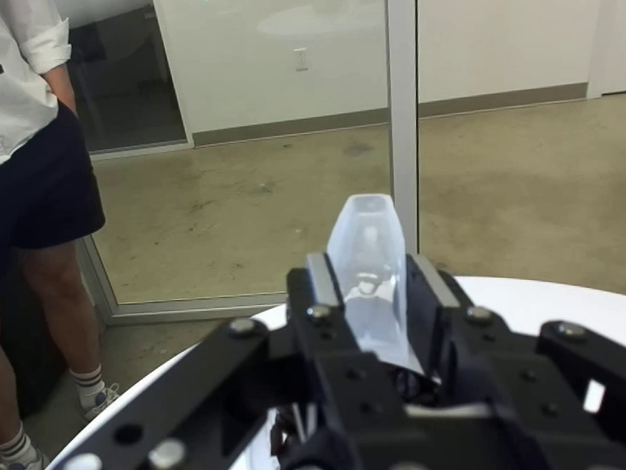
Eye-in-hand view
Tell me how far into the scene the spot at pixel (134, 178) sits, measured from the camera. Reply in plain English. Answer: The spot at pixel (134, 178) lies at roughly 294.6cm from the camera.
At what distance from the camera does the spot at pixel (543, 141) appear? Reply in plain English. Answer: From where the picture was taken, the spot at pixel (543, 141) is about 274.6cm away.
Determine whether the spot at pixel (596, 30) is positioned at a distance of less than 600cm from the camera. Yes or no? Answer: Yes.
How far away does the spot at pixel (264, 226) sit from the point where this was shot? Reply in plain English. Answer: Measured from the camera, the spot at pixel (264, 226) is 232.4cm away.
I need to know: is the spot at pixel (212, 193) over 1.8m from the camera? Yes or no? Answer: Yes.
